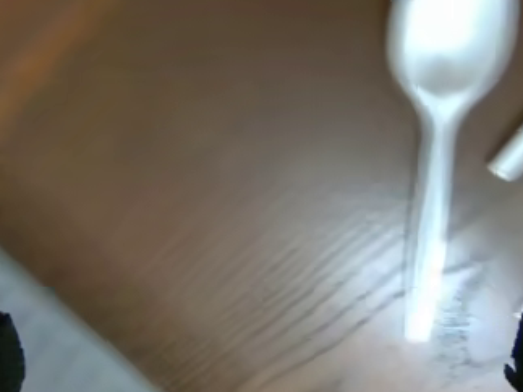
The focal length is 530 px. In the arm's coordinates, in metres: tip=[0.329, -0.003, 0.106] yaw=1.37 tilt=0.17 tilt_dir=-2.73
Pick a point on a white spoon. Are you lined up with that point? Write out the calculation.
White spoon: at (454, 2)
Where the gripper would land: (290, 160)
Error right in the picture ≈ 0.055 m
Error up in the picture ≈ 0.062 m
Picture right, in the arm's axes = (cos(yaw), sin(yaw)) = (cos(1.37), sin(1.37)) = (0.199, 0.980)
Picture up, in the arm's axes = (-sin(yaw), cos(yaw)) = (-0.980, 0.199)
Move = error right × picture right + error up × picture up = 0.055 × (0.199, 0.980) + 0.062 × (-0.980, 0.199) = (-0.050, 0.066) m
New position = tip + move = (0.329, -0.003) + (-0.050, 0.066) = (0.279, 0.063) m
Length of the move = √((-0.050)² + 0.066²) = 0.083 m
Lined up (within 0.02 m)? 0.083 ≥ 0.02, so no
